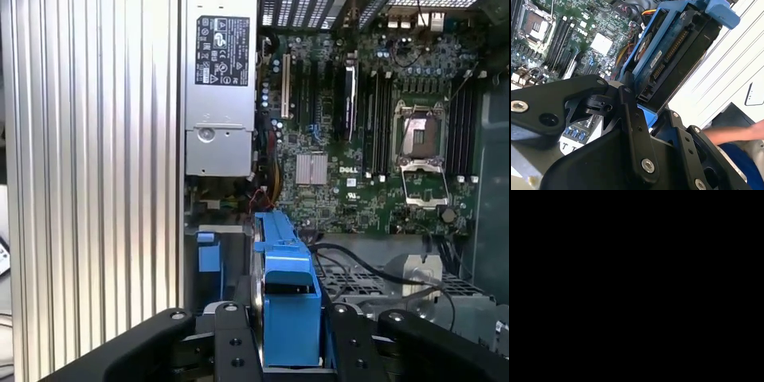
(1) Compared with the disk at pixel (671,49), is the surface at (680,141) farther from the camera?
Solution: No
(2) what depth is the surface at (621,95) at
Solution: About 4.1 inches
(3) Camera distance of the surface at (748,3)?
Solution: About 15.3 inches
